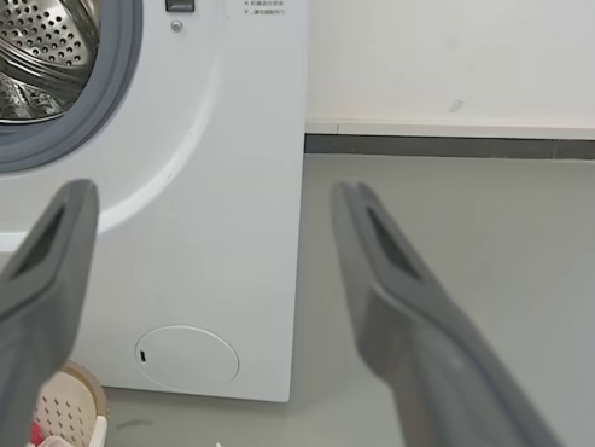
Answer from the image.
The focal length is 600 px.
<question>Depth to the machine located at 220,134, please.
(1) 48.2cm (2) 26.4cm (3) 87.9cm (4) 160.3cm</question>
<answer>1</answer>
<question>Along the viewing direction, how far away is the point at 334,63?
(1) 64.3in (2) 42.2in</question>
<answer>2</answer>
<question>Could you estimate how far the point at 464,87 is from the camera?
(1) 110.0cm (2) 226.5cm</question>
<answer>1</answer>
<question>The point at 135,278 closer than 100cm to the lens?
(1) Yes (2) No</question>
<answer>1</answer>
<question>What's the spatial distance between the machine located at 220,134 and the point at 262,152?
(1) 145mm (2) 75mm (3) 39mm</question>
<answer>3</answer>
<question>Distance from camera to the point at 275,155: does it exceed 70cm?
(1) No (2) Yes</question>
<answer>1</answer>
